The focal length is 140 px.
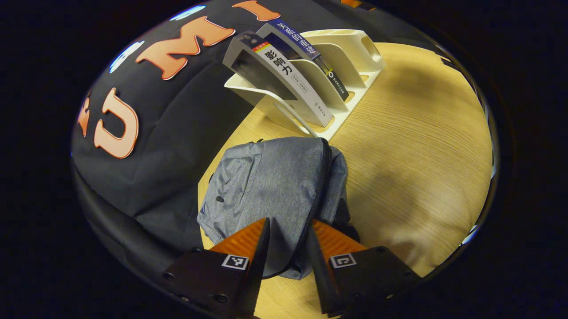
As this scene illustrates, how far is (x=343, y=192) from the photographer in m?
0.163

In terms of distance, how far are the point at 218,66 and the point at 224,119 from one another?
0.270 metres

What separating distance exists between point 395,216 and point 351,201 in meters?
0.067

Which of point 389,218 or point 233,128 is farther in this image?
point 233,128

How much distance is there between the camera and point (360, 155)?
0.619 feet

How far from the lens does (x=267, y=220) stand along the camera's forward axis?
140 millimetres

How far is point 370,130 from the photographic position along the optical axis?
19.4cm

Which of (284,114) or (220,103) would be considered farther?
(220,103)

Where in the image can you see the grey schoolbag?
[274, 185]

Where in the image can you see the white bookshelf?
(341,57)

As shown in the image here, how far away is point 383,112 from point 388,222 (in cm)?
19.9

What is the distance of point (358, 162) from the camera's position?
0.185m

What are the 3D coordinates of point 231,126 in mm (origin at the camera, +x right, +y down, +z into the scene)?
(-233, -180, 590)

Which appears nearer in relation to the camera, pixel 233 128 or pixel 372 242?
pixel 372 242

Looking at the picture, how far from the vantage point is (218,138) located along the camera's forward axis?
0.582m

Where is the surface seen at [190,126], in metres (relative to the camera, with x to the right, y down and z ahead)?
(-0.376, -0.158, 0.470)

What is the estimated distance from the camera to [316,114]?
0.233 meters

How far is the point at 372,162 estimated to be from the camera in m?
0.171

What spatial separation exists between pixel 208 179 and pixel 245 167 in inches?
13.96
